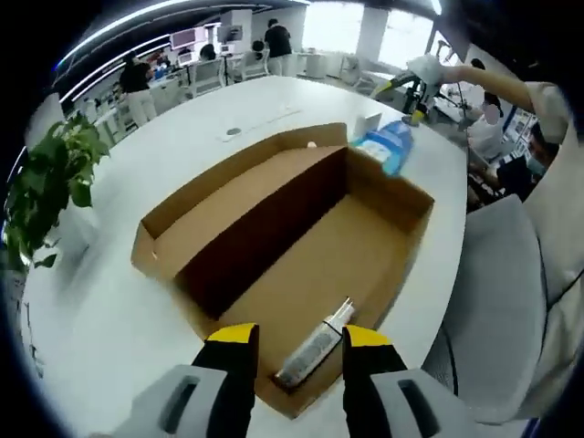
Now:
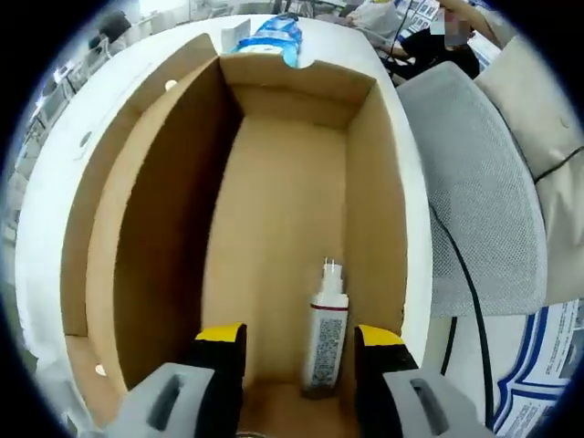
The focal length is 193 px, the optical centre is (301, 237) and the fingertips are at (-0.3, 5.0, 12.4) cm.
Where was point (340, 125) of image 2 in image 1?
[405, 228]
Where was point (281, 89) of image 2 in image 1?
[376, 186]
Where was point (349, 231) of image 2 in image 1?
[372, 294]
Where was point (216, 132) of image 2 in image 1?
[325, 195]
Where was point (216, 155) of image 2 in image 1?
[317, 210]
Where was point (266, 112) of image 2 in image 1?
[361, 198]
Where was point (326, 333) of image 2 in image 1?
[318, 341]
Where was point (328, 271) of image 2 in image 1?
[344, 307]
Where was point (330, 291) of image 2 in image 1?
[339, 318]
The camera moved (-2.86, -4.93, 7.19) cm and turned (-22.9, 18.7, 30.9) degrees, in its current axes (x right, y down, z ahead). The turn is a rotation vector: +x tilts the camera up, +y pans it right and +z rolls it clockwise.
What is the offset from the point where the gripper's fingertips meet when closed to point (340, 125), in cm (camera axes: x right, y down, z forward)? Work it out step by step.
Same point in image 1: (405, 228)
Lens distortion: too large to triangulate
Depth by eye ≈ 20.0 cm
Right of the camera ≈ 4.7 cm
Down from the camera ≈ -13.4 cm
From the fingertips = (right, down, depth) - fingertips = (4.7, -13.4, 20.0) - (-0.3, 5.0, 12.4) = (5.0, -18.4, 7.6) cm
Between the fingers? no
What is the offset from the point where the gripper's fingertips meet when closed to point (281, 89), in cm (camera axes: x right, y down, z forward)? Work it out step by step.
Same point in image 1: (376, 186)
Lens distortion: too large to triangulate
Depth by eye ≈ 15.1 cm
Right of the camera ≈ -2.0 cm
Down from the camera ≈ -14.8 cm
From the fingertips = (right, down, depth) - fingertips = (-2.0, -14.8, 15.1) - (-0.3, 5.0, 12.4) = (-1.7, -19.8, 2.7) cm
Between the fingers? no
